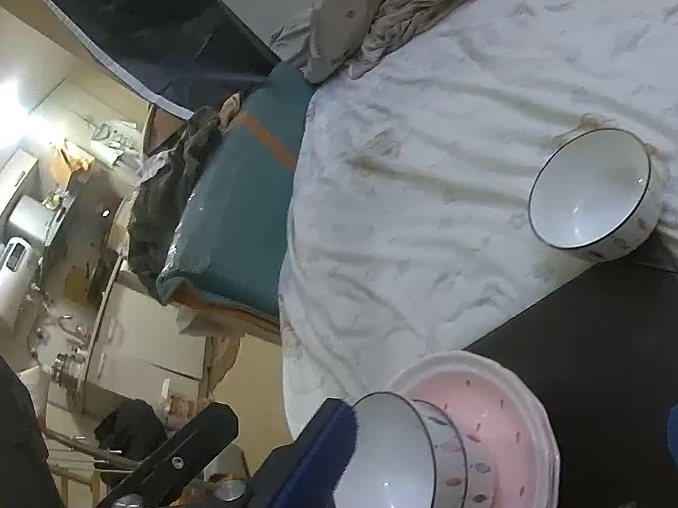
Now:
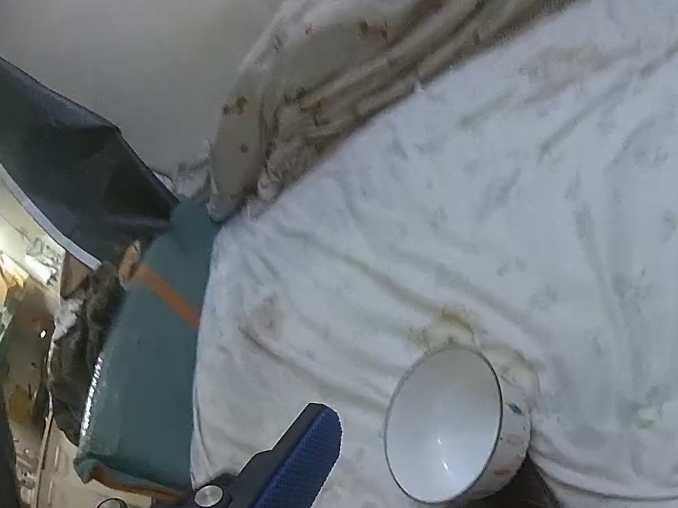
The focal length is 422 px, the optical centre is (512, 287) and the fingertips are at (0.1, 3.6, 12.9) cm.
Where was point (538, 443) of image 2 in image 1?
[667, 216]
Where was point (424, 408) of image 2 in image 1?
[572, 177]
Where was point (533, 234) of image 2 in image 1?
[662, 68]
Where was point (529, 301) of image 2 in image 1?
[661, 112]
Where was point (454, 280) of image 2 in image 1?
[592, 98]
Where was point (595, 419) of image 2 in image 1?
out of view
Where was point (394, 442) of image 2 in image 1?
[539, 207]
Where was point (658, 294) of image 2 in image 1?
out of view
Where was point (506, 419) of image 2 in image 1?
[653, 179]
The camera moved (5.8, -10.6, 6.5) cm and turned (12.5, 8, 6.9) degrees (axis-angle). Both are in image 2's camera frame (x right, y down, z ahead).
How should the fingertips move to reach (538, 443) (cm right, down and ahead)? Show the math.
Same point in image 1: (667, 216)
Lens distortion: too large to triangulate
Depth by eye ≈ 27.8 cm
Right of the camera ≈ 1.8 cm
Down from the camera ≈ 10.8 cm
Offset = (right, down, depth) - fingertips = (1.8, 10.8, 27.8) - (0.1, 3.6, 12.9) = (1.7, 7.2, 14.9) cm
Between the fingers? no
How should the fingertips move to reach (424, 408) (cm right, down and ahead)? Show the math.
Same point in image 1: (572, 177)
Lens distortion: small
Without the rotation = (572, 177) rotated by (-12.5, -8, -6.9) degrees = (504, 269)
Disparity in y = 269 - 408 = -139 px
Pixels from centre = 269 - 287 = -18 px
Depth = (focal length × move down - pixels from centre × move ahead) / disparity = (422 × (-10.6) - (-18) × 6.5) / (-139) = (-4473.2 - (-117)) / (-139) = -4356.2 / (-139) = 31.3 cm
Right of the camera ≈ -6.8 cm
Down from the camera ≈ 9.3 cm
Offset = (right, down, depth) - fingertips = (-6.8, 9.3, 31.3) - (0.1, 3.6, 12.9) = (-6.9, 5.7, 18.4) cm
Between the fingers? no
